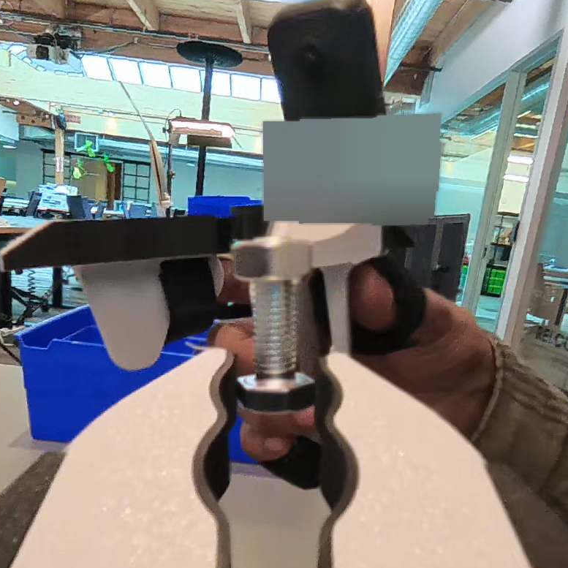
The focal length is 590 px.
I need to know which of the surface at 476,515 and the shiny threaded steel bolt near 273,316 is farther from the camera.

the shiny threaded steel bolt near 273,316

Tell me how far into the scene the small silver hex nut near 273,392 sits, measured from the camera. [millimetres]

125 mm

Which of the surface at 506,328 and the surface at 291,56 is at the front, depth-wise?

the surface at 291,56

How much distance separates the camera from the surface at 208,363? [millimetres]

117 mm

